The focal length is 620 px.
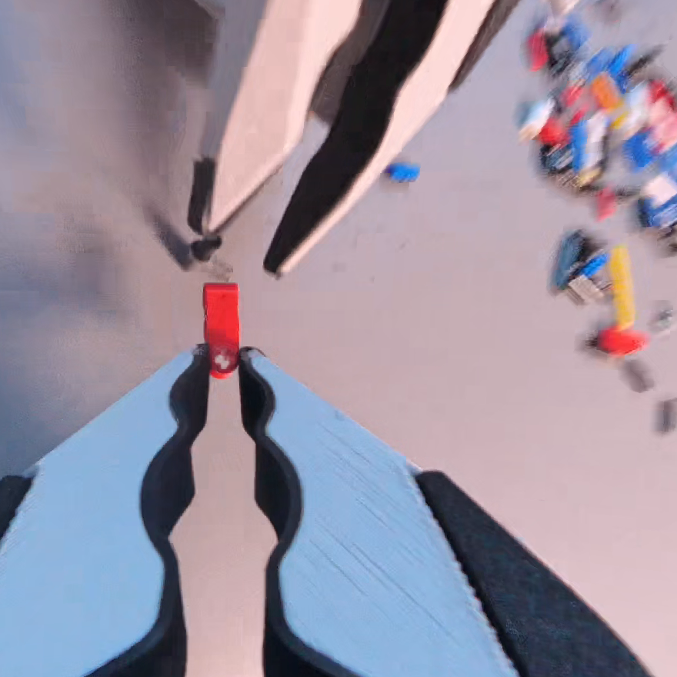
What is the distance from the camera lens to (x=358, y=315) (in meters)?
0.22

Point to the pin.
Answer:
(202, 248)

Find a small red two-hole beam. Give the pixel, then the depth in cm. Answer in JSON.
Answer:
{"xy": [221, 318], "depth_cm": 14.8}

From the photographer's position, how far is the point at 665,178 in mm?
374

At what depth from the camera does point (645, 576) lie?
0.29 metres

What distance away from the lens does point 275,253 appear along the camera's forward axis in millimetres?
165

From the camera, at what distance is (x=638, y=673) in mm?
70

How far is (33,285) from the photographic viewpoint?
0.15 m

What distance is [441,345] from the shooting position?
9.53 inches

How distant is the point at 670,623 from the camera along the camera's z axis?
0.951ft
